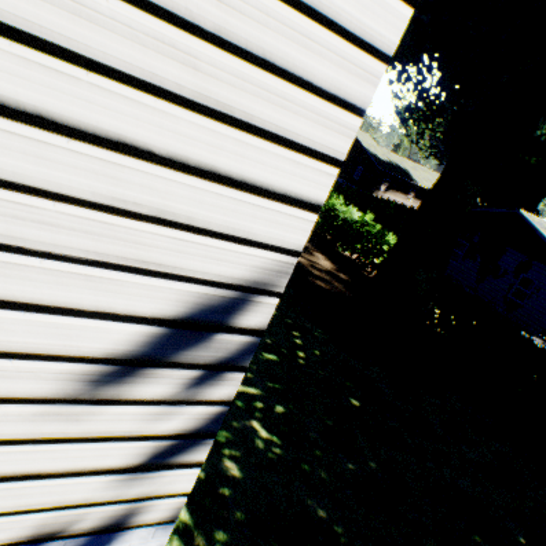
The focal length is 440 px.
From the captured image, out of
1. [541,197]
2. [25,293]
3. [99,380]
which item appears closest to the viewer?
[25,293]

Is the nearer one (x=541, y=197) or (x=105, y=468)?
(x=105, y=468)

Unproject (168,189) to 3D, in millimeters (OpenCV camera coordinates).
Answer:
(-296, -236, 1219)

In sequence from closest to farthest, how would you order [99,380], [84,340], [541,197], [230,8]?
[230,8] < [84,340] < [99,380] < [541,197]

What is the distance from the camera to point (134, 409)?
155 cm

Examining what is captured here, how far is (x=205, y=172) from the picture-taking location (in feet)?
4.08

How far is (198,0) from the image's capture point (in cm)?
103

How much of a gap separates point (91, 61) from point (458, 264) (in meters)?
31.3

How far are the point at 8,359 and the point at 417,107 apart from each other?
18.9 meters

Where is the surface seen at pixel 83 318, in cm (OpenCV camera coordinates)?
(-57, 13, 130)

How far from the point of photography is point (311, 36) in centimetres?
119

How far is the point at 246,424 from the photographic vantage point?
8.29 meters

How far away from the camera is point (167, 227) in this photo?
1272mm

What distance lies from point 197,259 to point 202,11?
2.22 feet

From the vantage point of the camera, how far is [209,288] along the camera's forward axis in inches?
56.7

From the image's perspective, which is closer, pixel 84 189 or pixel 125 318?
pixel 84 189

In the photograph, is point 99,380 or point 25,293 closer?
point 25,293

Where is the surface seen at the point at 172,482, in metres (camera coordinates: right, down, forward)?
(-0.42, 0.86, 1.82)

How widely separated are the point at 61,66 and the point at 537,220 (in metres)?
30.6

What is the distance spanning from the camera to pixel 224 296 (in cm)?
148

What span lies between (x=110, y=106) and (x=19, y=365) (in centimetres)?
79

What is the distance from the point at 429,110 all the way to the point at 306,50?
18.3m

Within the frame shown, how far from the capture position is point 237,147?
4.09 ft
